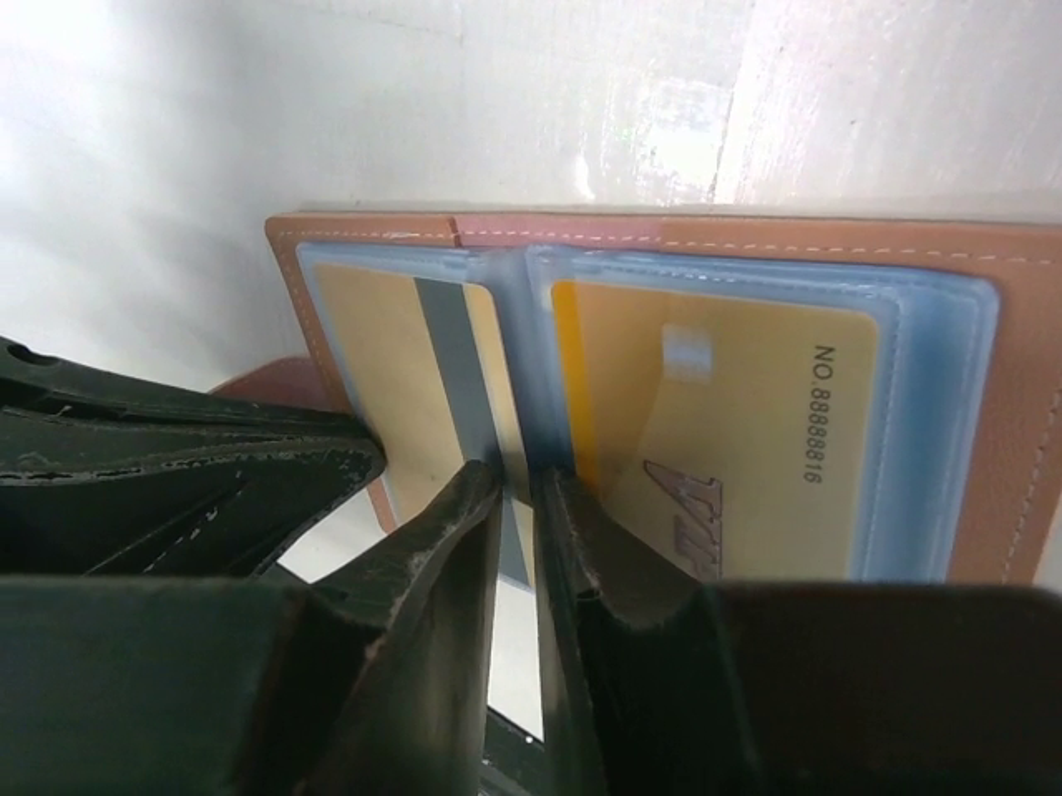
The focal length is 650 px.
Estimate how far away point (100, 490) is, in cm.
13.0
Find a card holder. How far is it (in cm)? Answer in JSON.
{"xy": [926, 322], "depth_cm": 8.4}
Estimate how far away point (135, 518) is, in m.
0.140
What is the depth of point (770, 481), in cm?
11.0
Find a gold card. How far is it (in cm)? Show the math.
Position in the image: (720, 410)
Endpoints: (569, 423), (863, 453)
Apparent size = sqrt((863 - 569)**2 + (453 - 423)**2) = 296 px
Physical size ~ 5.3 cm
Depth = focal length * physical size / apparent size = 650 * 5.3 / 296 = 11.6 cm
